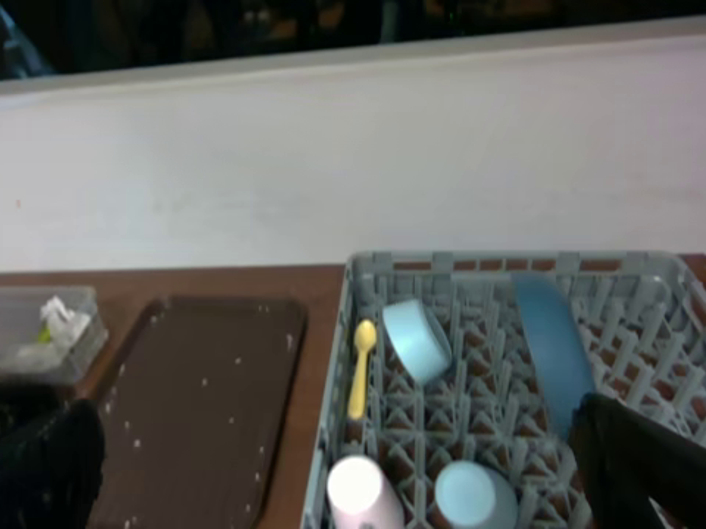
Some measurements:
- Pixel (515, 472) is it farther from camera than pixel (516, 169)? Answer yes or no.
= No.
- Estimate, in the real 3D scene, the distance from pixel (640, 382) to pixel (516, 169). In m, please.
= 0.353
- depth from camera for pixel (44, 162)
In m, please.
= 0.820
- Which is closer: pixel (640, 382), pixel (494, 169)?
= pixel (640, 382)
- Depth reading at pixel (689, 271), in m?
= 0.683
